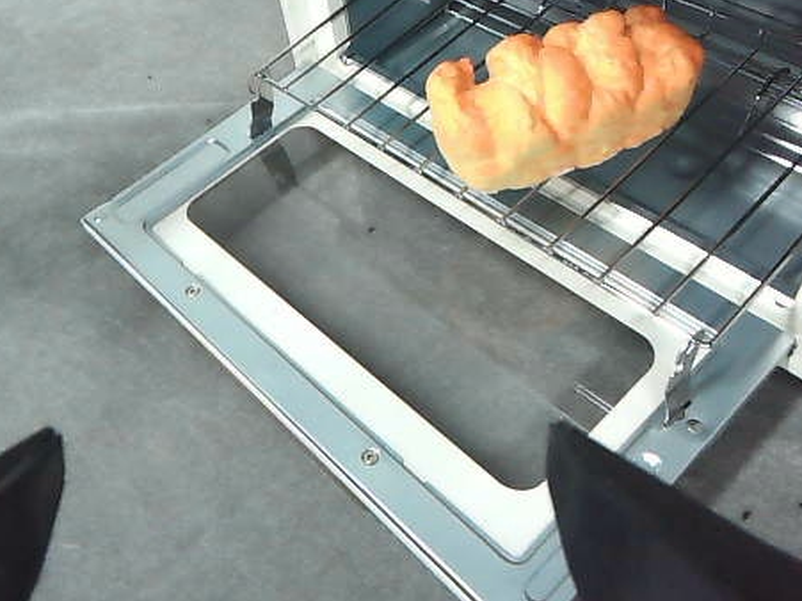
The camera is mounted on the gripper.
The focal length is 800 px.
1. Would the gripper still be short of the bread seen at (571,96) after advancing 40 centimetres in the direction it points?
No
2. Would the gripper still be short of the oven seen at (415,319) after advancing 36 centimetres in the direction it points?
No
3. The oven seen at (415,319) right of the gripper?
Yes
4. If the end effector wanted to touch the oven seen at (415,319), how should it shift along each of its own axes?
Right 5.5 centimetres, down 9.9 centimetres, forward 25.4 centimetres
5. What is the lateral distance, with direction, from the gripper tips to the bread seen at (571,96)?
Right 10.1 centimetres
